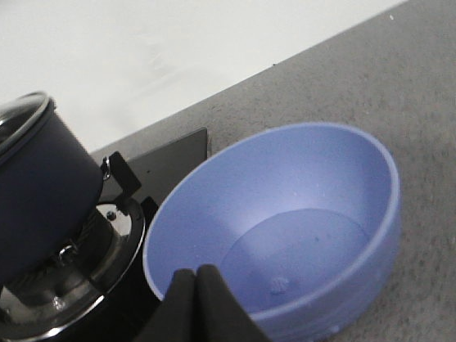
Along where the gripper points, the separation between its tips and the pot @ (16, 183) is 0.17 metres.
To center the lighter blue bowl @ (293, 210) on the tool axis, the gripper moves 0.07 metres to the right and 0.05 metres down.
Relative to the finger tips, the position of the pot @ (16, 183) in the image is higher.
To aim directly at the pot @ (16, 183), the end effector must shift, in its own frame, down.
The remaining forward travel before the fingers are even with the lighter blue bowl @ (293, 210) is 0.17 metres.
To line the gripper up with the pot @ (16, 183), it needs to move 0.13 metres to the left.
